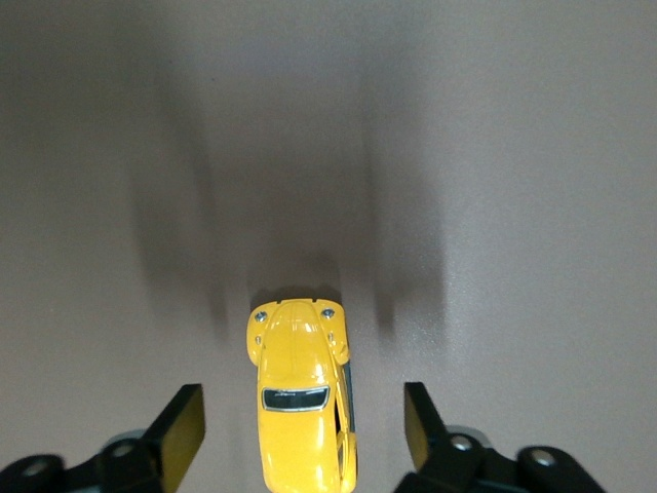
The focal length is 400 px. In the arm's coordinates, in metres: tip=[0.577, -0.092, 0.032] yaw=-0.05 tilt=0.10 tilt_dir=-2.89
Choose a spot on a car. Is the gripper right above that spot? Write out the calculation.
Car: at (301, 399)
Where the gripper would land: (304, 392)
Gap right in the picture ~ -0.001 m
Gap up in the picture ~ -0.001 m
Picture right, in the arm's axes = (cos(yaw), sin(yaw)) = (cos(-0.05), sin(-0.05)) = (0.999, -0.050)
Picture up, in the arm's axes = (-sin(yaw), cos(yaw)) = (0.050, 0.999)
Move = gap right * picture right + gap up * picture up = -0.001 * (0.999, -0.050) + (-0.001) * (0.050, 0.999) = (-0.001, -0.001) m
New position = tip + move = (0.577, -0.092) + (-0.001, -0.001) = (0.576, -0.093) m
Length of the move = sqrt((-0.001)**2 + (-0.001)**2) = 0.001 m
Lined up (within 0.02 m)? 0.001 < 0.02, so yes
